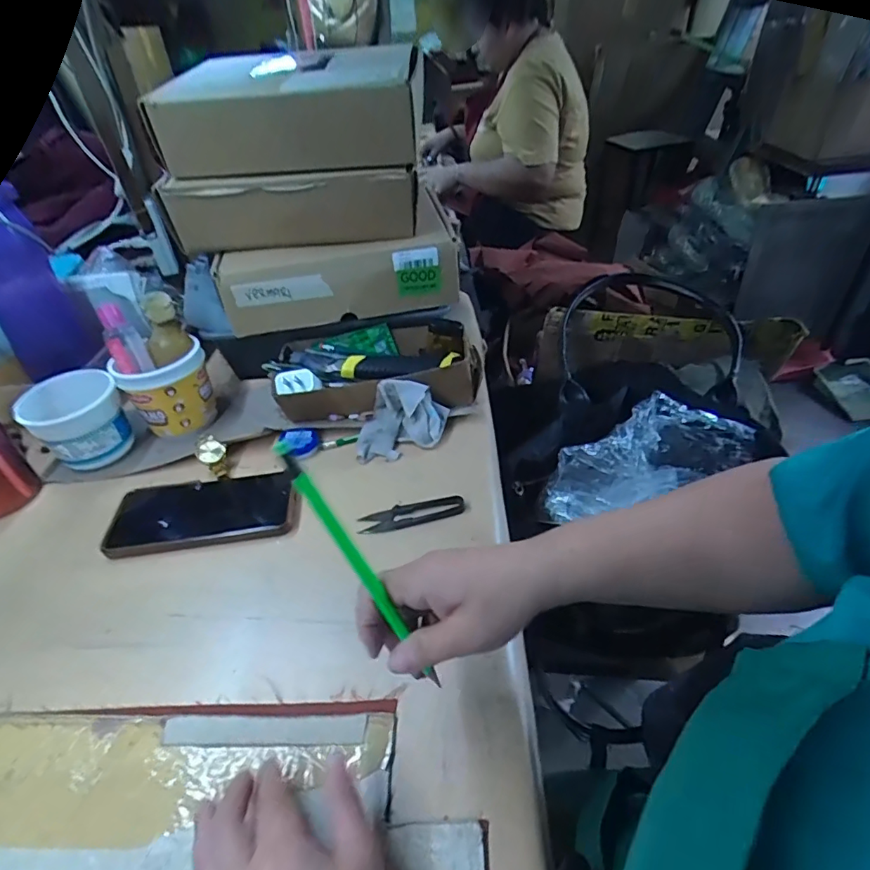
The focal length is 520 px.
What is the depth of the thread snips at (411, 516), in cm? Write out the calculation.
Edges: (358, 531), (465, 507)
True size ≈ 10.0 cm
Size in pixels = √((465 − 358)² + (531 − 507)²) = 110 px
Distance = focal length × true size ÷ size in pixels = 520 × 10.0 ÷ 110 = 47.3 cm
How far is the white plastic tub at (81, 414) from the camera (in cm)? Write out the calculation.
Edges: (15, 422), (114, 382)
True size ≈ 11.5 cm
Size in pixels = √((114 − 15)² + (422 − 382)²) = 107 px
Distance = focal length × true size ÷ size in pixels = 520 × 11.5 ÷ 107 = 55.9 cm
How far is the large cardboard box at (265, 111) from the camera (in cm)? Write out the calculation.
Edges: (144, 119), (423, 102)
True size ≈ 30.1 cm
Size in pixels = √((423 − 144)² + (119 − 102)²) = 280 px
Distance = focal length × true size ÷ size in pixels = 520 × 30.1 ÷ 280 = 55.9 cm
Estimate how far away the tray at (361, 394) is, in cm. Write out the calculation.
Edges: (272, 385), (482, 363)
True size ≈ 24.2 cm
Size in pixels = √((482 − 272)² + (385 − 363)²) = 211 px
Distance = focal length × true size ÷ size in pixels = 520 × 24.2 ÷ 211 = 59.6 cm
